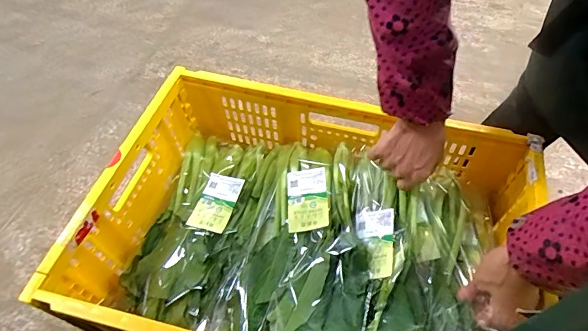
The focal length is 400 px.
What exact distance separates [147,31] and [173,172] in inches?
39.01

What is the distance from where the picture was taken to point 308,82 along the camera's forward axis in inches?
50.72

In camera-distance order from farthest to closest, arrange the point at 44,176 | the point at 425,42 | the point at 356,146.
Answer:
the point at 44,176 > the point at 356,146 > the point at 425,42

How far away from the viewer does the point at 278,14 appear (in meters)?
1.50

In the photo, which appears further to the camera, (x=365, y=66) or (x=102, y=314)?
(x=365, y=66)

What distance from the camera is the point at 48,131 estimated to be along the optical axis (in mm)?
1223

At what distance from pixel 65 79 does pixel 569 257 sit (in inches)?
57.15

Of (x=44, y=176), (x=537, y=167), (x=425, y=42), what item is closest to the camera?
(x=425, y=42)

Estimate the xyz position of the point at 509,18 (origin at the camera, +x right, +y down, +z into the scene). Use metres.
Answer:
(0.807, -0.548, 1.431)

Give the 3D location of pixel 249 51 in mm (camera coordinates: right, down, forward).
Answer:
(-152, -398, 1389)

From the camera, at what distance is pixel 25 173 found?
1150 millimetres

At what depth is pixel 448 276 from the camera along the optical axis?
21.22 inches

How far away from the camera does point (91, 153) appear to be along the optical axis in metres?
1.16

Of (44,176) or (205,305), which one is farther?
(44,176)

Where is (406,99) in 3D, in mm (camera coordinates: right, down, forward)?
(137, -81, 479)

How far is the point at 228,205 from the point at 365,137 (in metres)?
0.25

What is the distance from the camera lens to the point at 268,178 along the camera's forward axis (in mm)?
699

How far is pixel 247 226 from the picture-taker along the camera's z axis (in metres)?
0.65

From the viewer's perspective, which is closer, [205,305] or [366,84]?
[205,305]

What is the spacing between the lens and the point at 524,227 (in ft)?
1.31

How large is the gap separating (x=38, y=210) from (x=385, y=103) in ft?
3.15

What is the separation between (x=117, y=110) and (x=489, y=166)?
1.06 m

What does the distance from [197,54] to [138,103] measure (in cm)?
27.7
